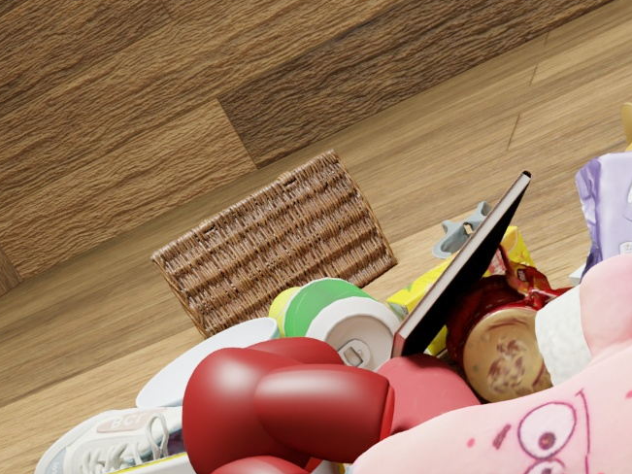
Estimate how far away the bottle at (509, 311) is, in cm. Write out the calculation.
Endpoints: (546, 276), (474, 392)
Real span: about 9.7 cm
Span in the image = sqrt((546 - 474)^2 + (392 - 276)^2) = 137 px
Focal length: about 890 px
Distance from the camera = focal length * real span / span in the image = 890 * 9.7 / 137 = 63.0 cm
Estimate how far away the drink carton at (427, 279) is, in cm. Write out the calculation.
Endpoints: (399, 314), (518, 227)
Real span: about 13.4 cm
Span in the image = sqrt((518 - 399)^2 + (314 - 227)^2) = 147 px
Distance from the camera = focal length * real span / span in the image = 890 * 13.4 / 147 = 81.1 cm
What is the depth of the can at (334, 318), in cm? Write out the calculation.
Endpoints: (272, 301), (390, 353)
Real span: about 11.6 cm
Span in the image = sqrt((390 - 272)^2 + (353 - 301)^2) = 129 px
Distance from the camera = focal length * real span / span in the image = 890 * 11.6 / 129 = 80.0 cm
